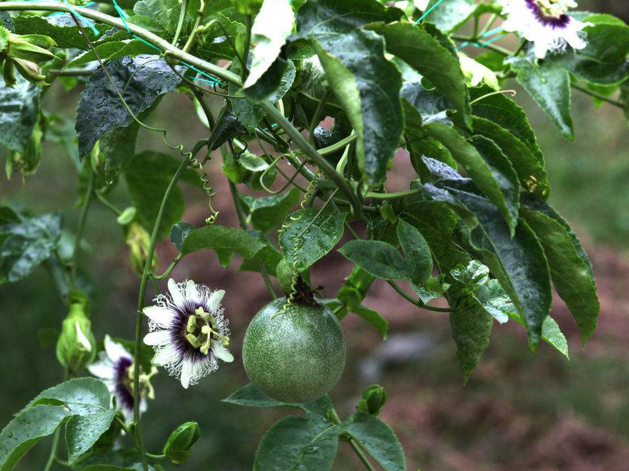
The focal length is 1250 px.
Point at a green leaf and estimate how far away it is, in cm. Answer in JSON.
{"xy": [504, 253], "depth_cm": 64.5}
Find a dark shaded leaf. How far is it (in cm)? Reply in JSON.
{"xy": [130, 86], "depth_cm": 74.3}
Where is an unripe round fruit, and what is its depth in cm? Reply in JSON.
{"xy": [294, 350], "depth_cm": 69.7}
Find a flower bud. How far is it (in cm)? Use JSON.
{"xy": [75, 336], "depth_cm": 91.0}
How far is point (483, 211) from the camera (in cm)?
65.6
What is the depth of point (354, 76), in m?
0.611
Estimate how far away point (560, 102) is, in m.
0.832
